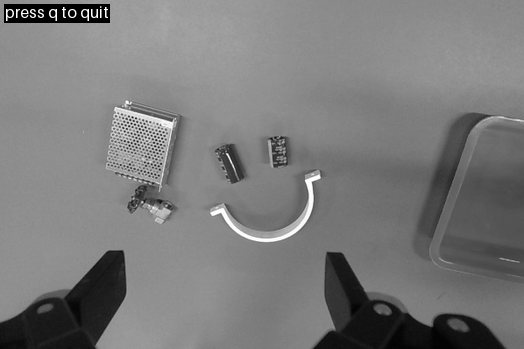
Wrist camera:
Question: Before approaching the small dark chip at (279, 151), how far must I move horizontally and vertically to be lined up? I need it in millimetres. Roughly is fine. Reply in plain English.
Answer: For a straight-on approach to the small dark chip at (279, 151), shift the end effector 62 millimetres to the right and 14 millimetres up.

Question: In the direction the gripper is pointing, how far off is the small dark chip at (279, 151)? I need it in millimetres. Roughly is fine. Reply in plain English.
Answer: Along the gripper's pointing direction, the small dark chip at (279, 151) lies ahead of the fingertips by 389 millimetres.

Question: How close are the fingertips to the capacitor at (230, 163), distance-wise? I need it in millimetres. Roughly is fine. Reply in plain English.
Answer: The capacitor at (230, 163) sits 402 millimetres from the gripper's fingertips.

